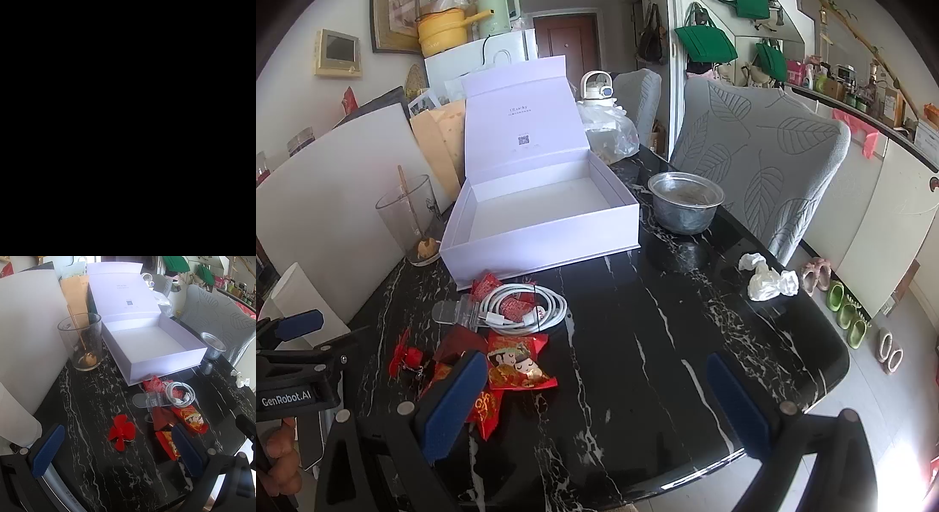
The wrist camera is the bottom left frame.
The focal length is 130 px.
The distance from the camera to the red paper flower at (122,432) comes out to nineteen centimetres.
In camera coordinates, point (68,406) has a depth of twenty-two centimetres.
Measured in 3D, the distance from the red paper flower at (122,432) to point (68,406) is eleven centimetres.
Point (195,389) has a depth from the camera of twenty-six centimetres.
As far as I can tell, point (106,282) is thirty-five centimetres from the camera.
Along the camera's viewing axis, point (83,343) is twenty-one centimetres out.
Seen from the camera, point (180,378) lies at a depth of twenty-eight centimetres.
Depth-wise, of point (162,407) and point (97,389), the nearer is point (162,407).
